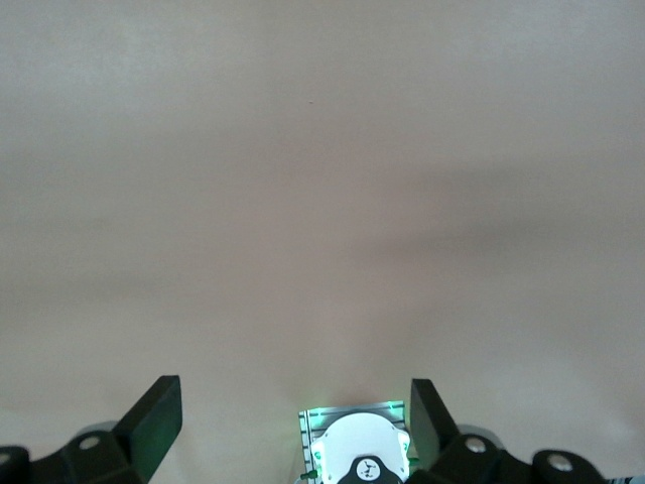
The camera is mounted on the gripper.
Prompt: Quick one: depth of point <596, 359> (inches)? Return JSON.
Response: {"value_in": 27.8}

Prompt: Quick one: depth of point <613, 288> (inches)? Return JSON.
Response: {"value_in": 25.7}

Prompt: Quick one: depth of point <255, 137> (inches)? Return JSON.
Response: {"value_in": 21.1}

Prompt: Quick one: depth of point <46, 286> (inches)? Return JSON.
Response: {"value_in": 23.4}

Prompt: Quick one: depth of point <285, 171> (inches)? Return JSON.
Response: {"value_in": 21.8}

